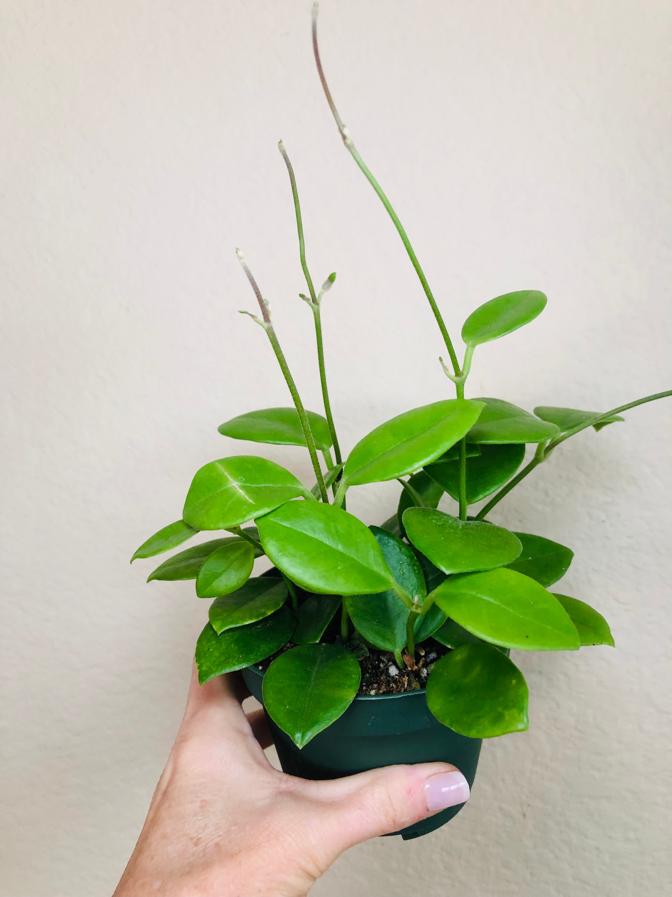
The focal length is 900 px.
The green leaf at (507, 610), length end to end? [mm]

51 mm

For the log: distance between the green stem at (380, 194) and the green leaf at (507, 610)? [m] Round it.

0.15 m

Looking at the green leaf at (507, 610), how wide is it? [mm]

26 mm

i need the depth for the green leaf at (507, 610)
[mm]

312 mm

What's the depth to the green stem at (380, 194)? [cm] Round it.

31 cm

